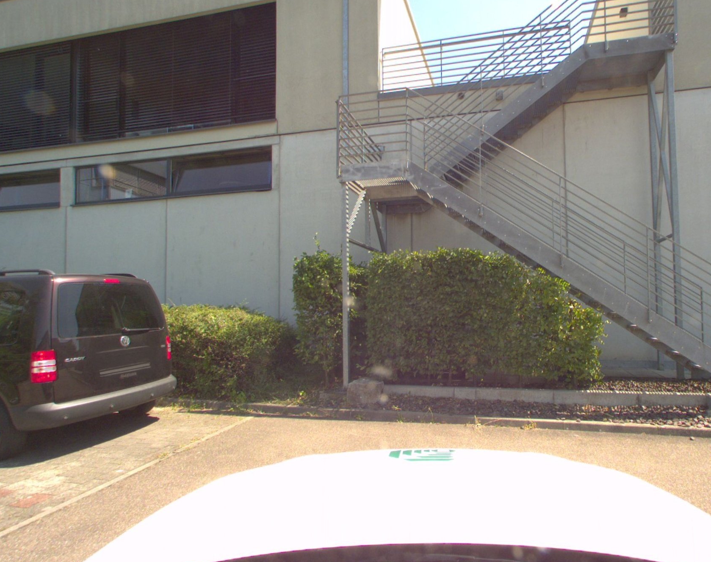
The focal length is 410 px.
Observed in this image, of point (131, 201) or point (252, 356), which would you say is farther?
point (131, 201)

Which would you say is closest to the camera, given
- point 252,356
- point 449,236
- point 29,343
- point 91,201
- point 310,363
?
point 29,343

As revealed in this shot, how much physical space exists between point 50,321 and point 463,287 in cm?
451

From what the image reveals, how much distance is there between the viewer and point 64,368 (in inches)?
181

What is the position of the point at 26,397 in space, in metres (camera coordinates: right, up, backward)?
(-3.13, -1.12, -4.48)

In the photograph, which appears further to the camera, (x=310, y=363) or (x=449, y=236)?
(x=449, y=236)

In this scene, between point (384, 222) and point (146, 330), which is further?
point (384, 222)

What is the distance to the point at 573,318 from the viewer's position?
4.97 m

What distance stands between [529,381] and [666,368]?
272 centimetres

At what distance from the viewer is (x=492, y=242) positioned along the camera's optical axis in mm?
6399

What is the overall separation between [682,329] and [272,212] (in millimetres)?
7846

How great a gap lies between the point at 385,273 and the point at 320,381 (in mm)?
2046

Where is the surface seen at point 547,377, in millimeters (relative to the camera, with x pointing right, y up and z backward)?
(2661, -1311, -5292)

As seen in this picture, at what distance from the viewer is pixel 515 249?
5447 millimetres

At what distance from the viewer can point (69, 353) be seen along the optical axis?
461cm

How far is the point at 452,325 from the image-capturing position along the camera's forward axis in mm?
5431

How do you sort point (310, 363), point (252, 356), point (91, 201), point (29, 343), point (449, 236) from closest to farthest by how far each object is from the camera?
point (29, 343), point (252, 356), point (310, 363), point (449, 236), point (91, 201)

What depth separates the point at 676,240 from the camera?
551cm

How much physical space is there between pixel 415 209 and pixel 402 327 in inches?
122

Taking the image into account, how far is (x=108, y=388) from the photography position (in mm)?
4866

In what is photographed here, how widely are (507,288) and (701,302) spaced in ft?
9.89

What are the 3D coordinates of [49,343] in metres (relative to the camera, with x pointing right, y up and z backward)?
(-2.93, -0.60, -4.50)

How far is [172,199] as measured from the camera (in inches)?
401
